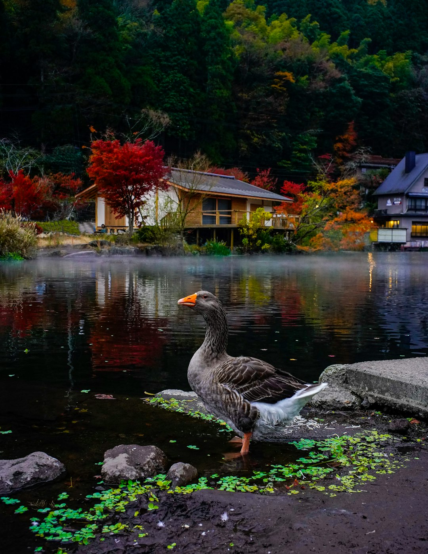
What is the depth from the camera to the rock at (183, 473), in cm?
377.1
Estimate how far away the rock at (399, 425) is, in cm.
472.3
